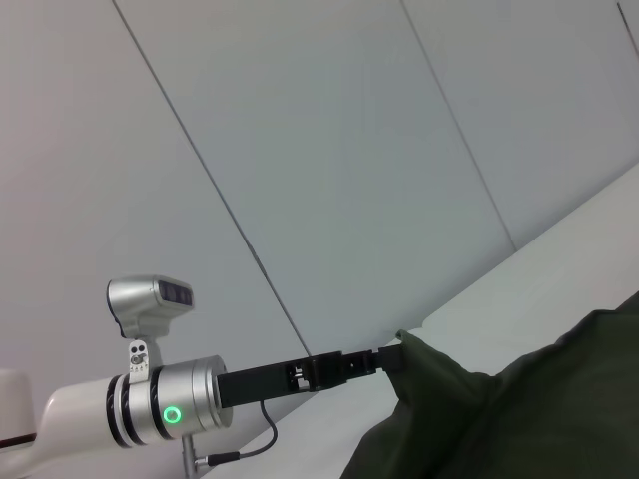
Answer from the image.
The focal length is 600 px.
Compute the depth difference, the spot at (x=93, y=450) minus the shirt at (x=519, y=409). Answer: -107 millimetres.
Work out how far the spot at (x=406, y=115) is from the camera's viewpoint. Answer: 911 millimetres.
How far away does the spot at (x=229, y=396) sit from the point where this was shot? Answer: 473 millimetres.
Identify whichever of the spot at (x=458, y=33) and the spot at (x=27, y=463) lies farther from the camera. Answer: The spot at (x=458, y=33).
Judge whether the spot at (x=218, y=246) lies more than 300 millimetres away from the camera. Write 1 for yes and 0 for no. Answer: 1
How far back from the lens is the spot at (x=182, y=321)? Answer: 794 millimetres.
